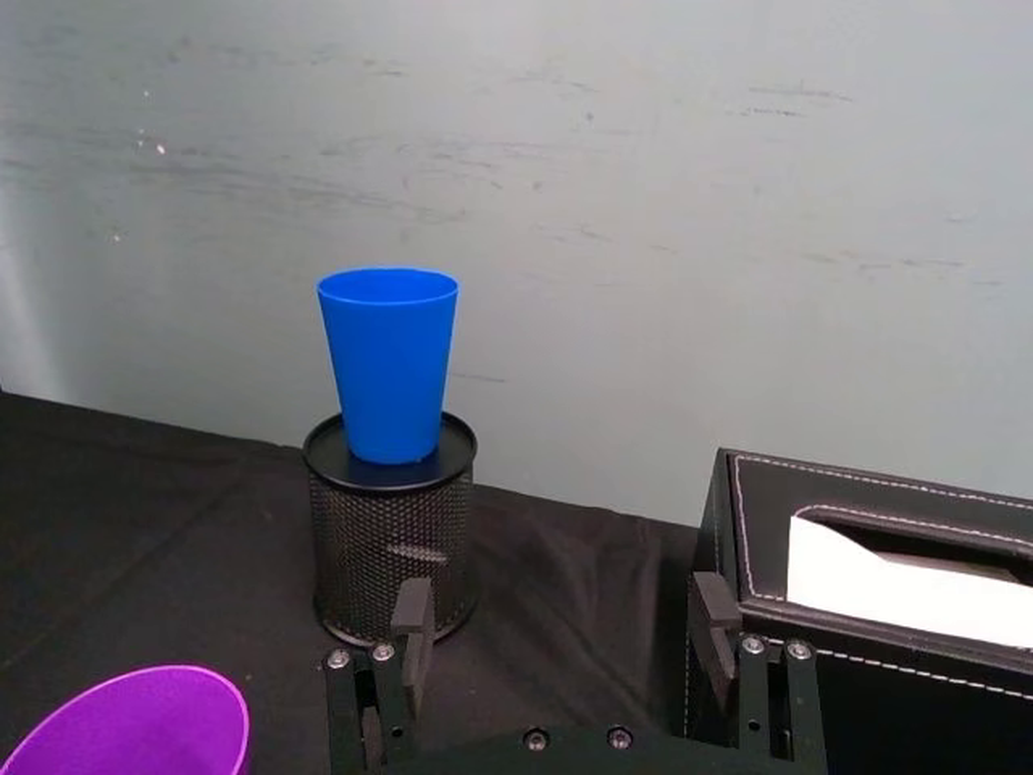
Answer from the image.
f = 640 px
width of the blue cup at pixel <389, 318> in scene ... 5.0 centimetres.
the blue cup at pixel <389, 318> vs the purple cup at pixel <170, 719> nearer camera ... The purple cup.
max dimension of the blue cup at pixel <389, 318> ... 9.6 centimetres.
